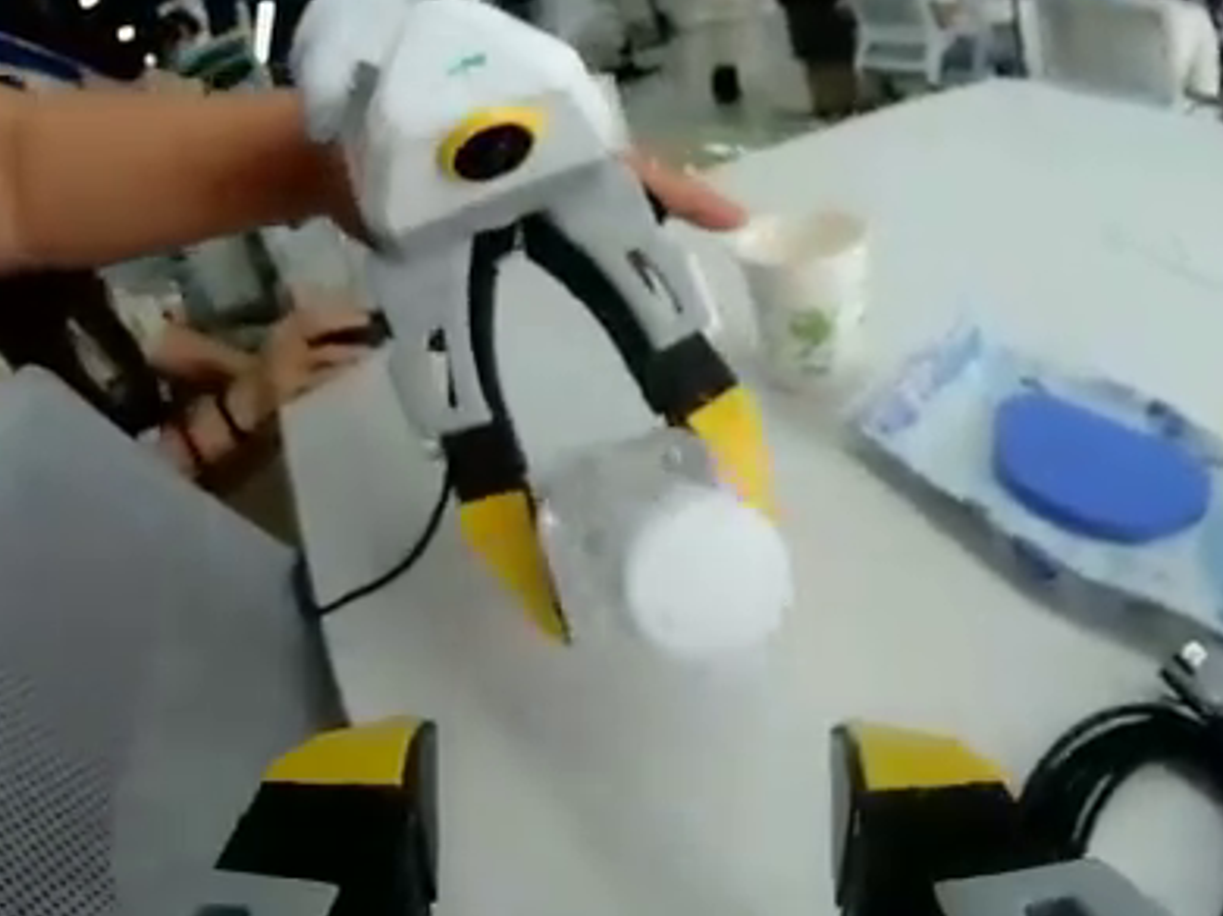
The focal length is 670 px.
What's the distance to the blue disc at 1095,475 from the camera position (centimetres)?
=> Roughly 22.6 centimetres from the viewpoint.
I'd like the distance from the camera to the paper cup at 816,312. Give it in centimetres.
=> About 30.9 centimetres.
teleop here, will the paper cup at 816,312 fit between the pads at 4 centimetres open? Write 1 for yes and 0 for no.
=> 0
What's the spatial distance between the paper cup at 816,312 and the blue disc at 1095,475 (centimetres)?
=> Straight line: 15.2 centimetres.
